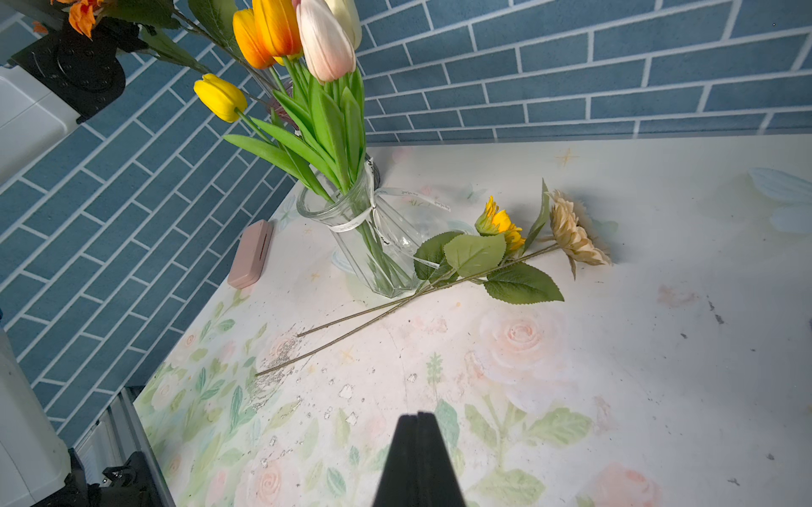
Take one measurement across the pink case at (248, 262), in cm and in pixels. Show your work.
Real size ~ 15.9 cm
Edge pixels: (240, 288), (263, 220)
Apparent size = sqrt((263 - 240)**2 + (288 - 220)**2) = 72 px
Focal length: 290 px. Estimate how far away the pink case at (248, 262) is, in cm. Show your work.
Distance = focal length * real size / apparent size = 290 * 15.9 / 72 = 64.0 cm
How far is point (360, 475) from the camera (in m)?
0.332
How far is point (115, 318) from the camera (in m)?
0.599
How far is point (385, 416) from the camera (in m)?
0.354
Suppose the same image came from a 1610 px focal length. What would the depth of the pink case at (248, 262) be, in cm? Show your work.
Distance = focal length * real size / apparent size = 1610 * 15.9 / 72 = 355.5 cm
